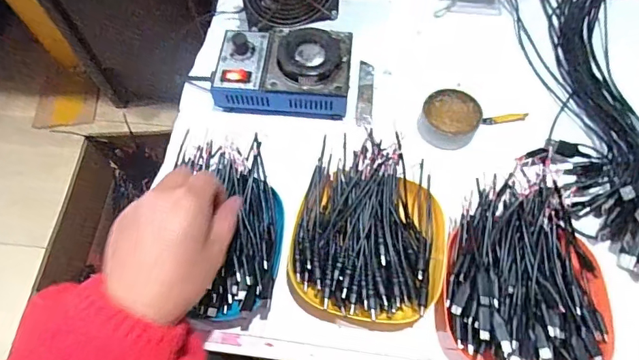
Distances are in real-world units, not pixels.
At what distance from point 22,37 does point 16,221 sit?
0.472m

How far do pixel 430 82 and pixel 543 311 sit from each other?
282 mm

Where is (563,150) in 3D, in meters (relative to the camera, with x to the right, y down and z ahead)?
(0.257, -0.031, 0.464)

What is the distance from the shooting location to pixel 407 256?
397mm

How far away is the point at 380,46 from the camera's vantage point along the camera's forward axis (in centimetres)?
55.3

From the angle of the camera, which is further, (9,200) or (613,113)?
(9,200)

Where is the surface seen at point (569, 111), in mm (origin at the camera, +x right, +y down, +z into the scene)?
(283, -78, 502)

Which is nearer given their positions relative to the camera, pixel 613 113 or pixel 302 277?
pixel 302 277

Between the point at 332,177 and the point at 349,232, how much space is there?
0.059m

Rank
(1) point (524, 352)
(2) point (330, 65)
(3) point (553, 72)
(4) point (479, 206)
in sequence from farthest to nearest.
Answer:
(3) point (553, 72) → (2) point (330, 65) → (4) point (479, 206) → (1) point (524, 352)

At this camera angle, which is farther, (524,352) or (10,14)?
(10,14)

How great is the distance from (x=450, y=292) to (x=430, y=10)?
383mm

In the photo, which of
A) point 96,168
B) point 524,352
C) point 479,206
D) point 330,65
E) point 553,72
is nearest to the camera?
point 524,352

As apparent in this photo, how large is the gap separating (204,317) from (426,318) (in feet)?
0.644

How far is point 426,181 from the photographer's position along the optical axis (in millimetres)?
427

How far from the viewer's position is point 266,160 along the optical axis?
1.424 ft

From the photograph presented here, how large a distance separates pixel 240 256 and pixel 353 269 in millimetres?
100

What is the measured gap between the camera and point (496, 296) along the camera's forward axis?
36.3cm

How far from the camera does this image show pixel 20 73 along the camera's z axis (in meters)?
1.151

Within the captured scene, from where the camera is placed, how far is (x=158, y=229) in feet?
0.951

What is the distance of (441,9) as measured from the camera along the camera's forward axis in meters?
0.585

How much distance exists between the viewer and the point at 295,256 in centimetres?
39.7

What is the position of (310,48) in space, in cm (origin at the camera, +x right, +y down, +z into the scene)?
(-1.0, -14.2, 47.8)
